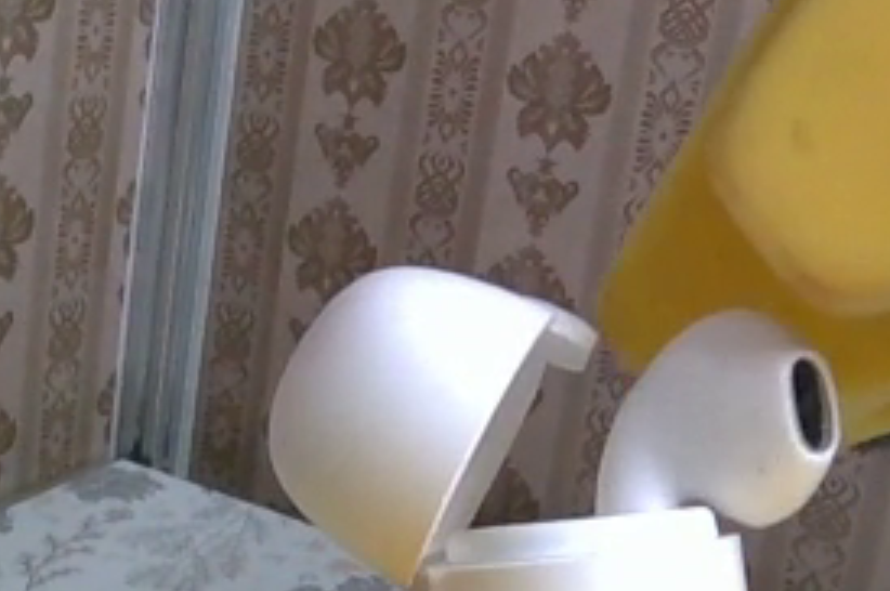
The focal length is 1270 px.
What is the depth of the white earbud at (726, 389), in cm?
9.0
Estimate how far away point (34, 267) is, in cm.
78.0
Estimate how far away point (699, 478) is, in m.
0.090
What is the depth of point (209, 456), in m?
0.902
